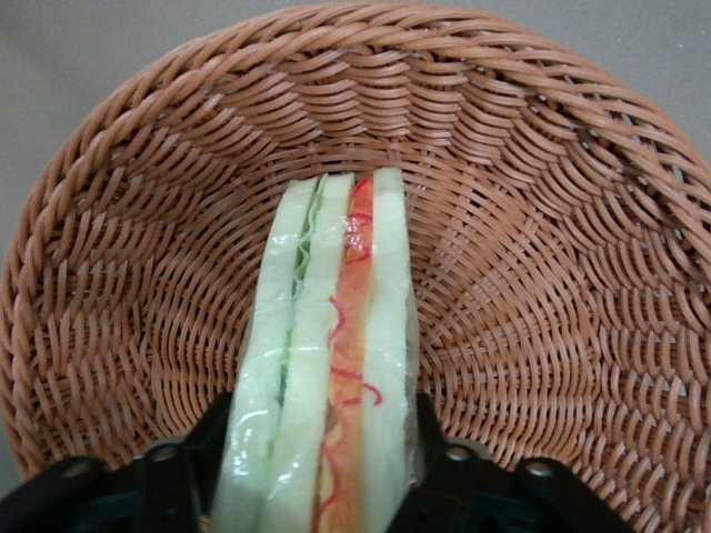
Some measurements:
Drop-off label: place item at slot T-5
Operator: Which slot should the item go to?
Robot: The item should go to slot T-5.
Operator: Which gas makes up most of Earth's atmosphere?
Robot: Nitrogen
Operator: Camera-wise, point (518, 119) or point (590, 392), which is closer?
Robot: Point (518, 119)
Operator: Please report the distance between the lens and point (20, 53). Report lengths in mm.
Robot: 196 millimeters
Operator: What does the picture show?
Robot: A black gripper holds a wrapped sandwich with pale bread and a red-orange filling over a round woven brown basket on a grey surface.
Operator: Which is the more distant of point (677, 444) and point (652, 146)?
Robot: Point (677, 444)
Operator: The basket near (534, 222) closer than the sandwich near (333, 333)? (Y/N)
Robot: N
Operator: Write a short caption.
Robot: A wrapped sandwich held over a woven basket.
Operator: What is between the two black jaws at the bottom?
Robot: It is a sandwich in clear plastic wrap.
